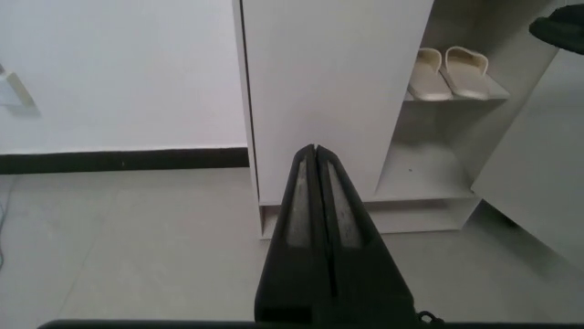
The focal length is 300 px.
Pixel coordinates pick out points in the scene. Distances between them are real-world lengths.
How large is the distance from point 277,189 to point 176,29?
1.344 ft

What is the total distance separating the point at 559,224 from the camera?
542 mm

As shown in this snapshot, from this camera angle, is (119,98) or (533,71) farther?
(119,98)

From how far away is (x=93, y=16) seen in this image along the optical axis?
0.62 m

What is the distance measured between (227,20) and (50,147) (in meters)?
0.63

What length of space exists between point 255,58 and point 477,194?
56.7cm

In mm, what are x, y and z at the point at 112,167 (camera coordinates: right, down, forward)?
(-530, 0, 890)

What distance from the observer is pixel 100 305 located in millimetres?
631

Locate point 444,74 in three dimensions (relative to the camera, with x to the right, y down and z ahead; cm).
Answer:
(30.7, -18.6, 59.8)

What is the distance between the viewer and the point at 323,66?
42.8cm

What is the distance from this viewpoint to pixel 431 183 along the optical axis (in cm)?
70.0

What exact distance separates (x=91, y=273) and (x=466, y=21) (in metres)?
1.03

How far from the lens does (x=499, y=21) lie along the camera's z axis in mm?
597

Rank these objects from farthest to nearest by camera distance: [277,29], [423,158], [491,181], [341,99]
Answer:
[423,158]
[491,181]
[341,99]
[277,29]

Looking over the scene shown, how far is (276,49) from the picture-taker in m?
0.40

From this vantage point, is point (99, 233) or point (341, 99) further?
point (99, 233)

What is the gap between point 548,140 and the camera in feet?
1.68

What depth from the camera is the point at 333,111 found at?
48.5 cm

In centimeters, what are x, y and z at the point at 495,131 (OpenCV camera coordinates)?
(42.1, -7.5, 61.2)

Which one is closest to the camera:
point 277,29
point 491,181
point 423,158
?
point 277,29

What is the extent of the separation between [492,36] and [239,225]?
71.0 centimetres

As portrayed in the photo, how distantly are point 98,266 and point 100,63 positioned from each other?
18.43 inches
